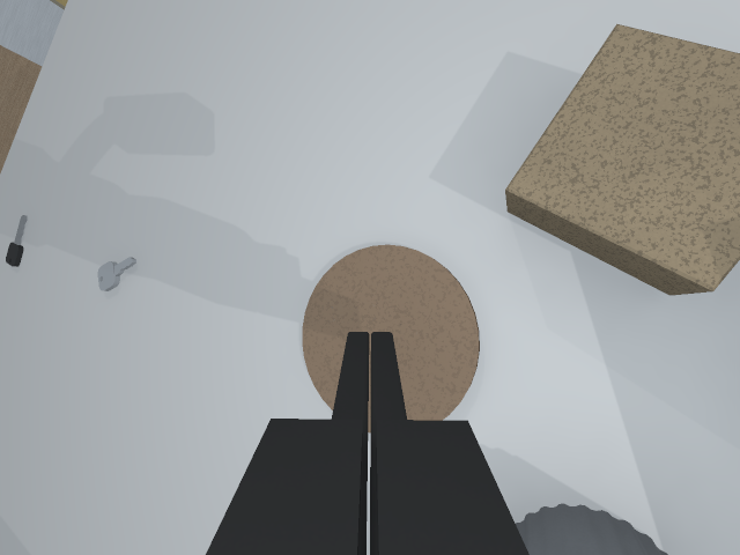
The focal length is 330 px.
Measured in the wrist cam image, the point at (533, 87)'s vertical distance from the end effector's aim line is 10.6 centimetres up.
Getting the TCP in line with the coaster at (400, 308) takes 1.4 centimetres to the right and 1.1 centimetres up.
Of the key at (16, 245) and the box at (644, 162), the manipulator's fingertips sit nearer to the box.
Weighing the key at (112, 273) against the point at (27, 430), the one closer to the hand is the key at (112, 273).
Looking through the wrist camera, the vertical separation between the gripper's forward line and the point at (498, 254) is 3.6 centimetres up.
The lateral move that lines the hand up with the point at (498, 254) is 5.4 centimetres to the right.
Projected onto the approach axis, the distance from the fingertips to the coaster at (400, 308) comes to 2.3 centimetres.
